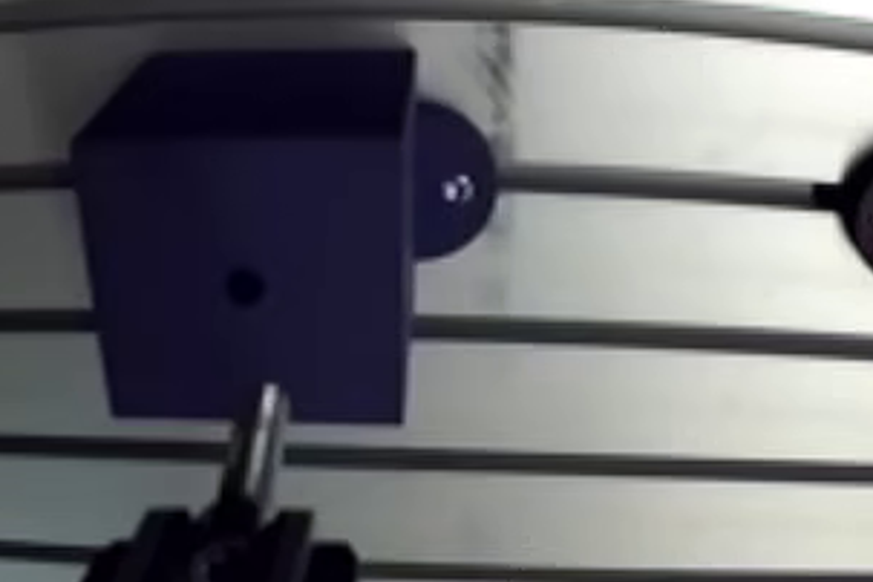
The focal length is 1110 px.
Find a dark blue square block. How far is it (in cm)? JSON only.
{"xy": [243, 157], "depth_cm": 23.1}
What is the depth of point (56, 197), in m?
0.313
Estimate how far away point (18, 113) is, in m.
0.296
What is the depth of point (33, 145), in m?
0.302
